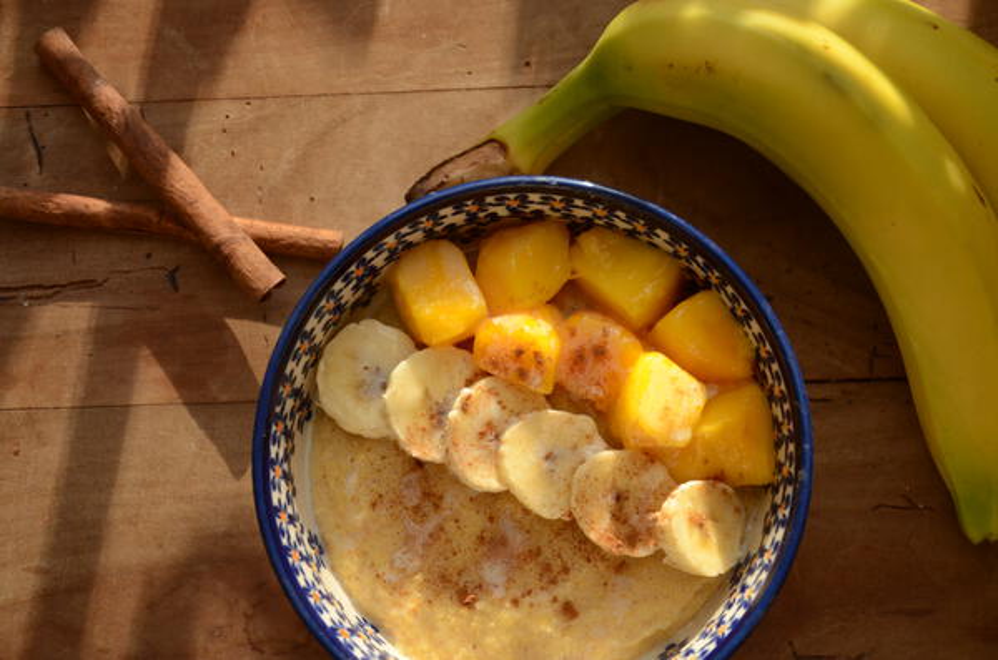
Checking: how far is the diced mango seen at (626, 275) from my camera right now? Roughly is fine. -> 426 millimeters
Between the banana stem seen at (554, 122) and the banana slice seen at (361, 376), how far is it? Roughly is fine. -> 85 millimeters
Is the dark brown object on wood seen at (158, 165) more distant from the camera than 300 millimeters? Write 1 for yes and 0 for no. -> 1
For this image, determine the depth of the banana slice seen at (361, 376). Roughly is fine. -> 431 millimeters
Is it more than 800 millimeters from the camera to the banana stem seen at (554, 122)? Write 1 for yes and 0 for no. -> 0
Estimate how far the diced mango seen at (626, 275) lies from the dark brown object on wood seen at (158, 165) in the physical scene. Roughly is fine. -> 133 millimeters
